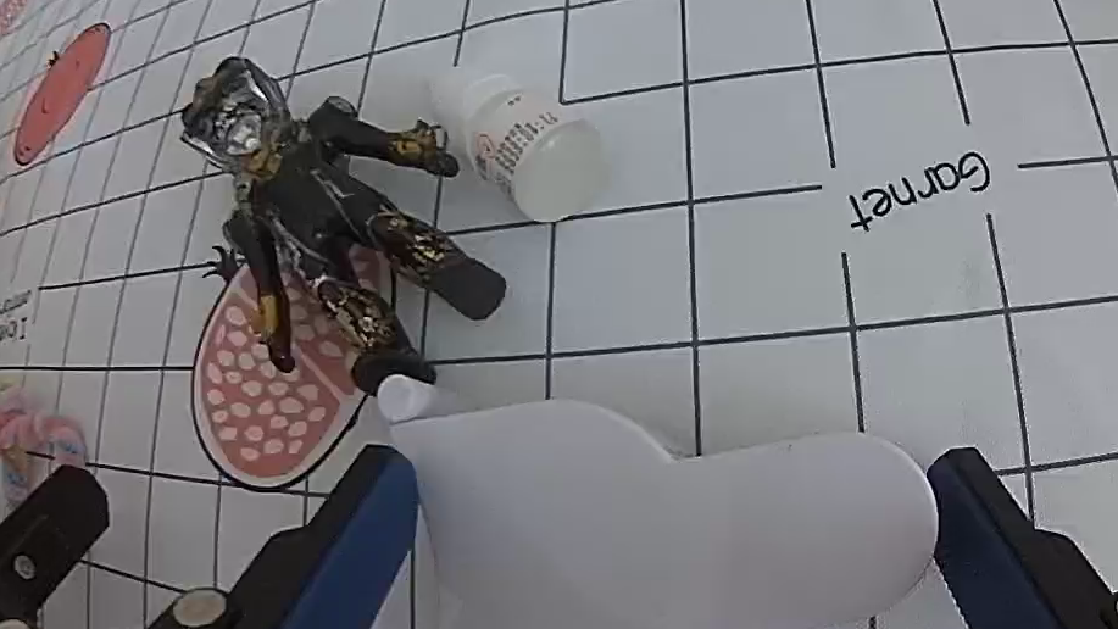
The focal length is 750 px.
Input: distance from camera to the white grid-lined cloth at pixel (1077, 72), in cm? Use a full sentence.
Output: The estimated depth of the white grid-lined cloth at pixel (1077, 72) from the camera is 14.2 cm.
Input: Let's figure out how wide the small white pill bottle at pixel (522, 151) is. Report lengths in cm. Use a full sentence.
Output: The physical width of the small white pill bottle at pixel (522, 151) comes out to 2.0 cm.
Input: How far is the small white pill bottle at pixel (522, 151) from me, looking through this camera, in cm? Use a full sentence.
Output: The small white pill bottle at pixel (522, 151) is at a depth of 13.8 cm.
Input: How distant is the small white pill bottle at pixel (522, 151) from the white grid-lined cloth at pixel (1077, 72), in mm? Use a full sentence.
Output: The distance from the white grid-lined cloth at pixel (1077, 72) to the small white pill bottle at pixel (522, 151) is 117 mm.
